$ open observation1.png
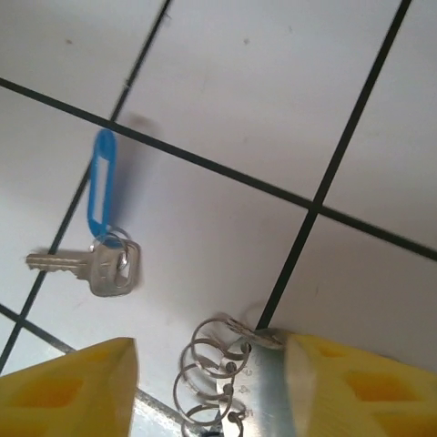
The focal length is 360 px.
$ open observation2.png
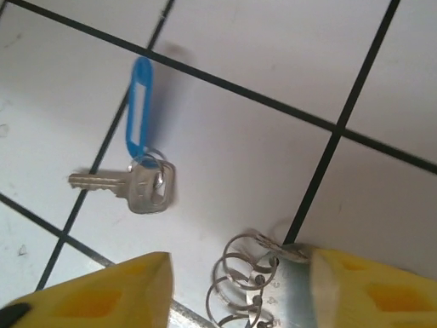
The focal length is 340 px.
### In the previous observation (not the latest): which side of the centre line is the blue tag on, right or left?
left

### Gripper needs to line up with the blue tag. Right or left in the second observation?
left

